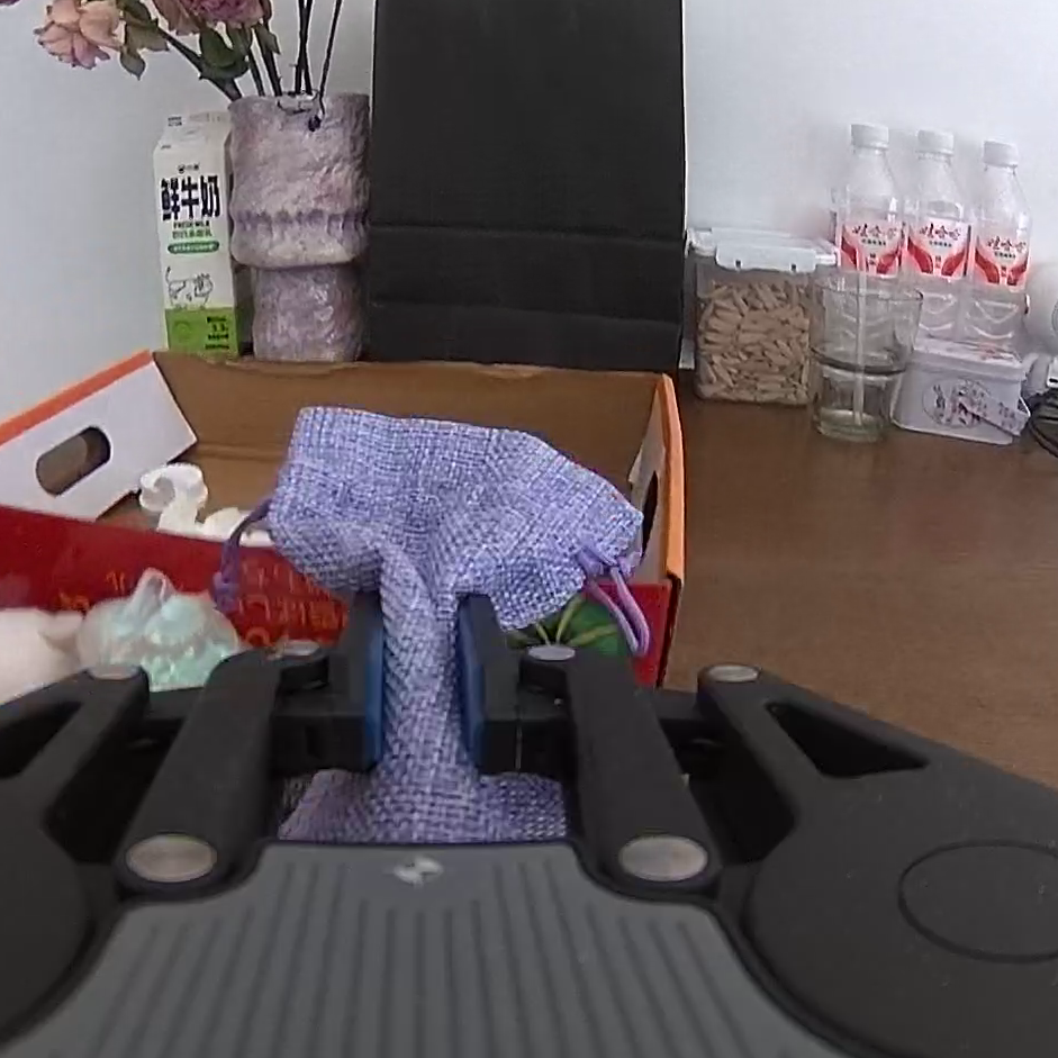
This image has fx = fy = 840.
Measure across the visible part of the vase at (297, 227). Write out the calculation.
Actual size ≈ 11.6 cm
Opposite edges: (232, 227), (365, 227)
Size in pixels = 365 - 232 = 133 px
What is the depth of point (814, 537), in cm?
41.2
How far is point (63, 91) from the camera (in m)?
0.85
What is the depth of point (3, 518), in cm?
30.7
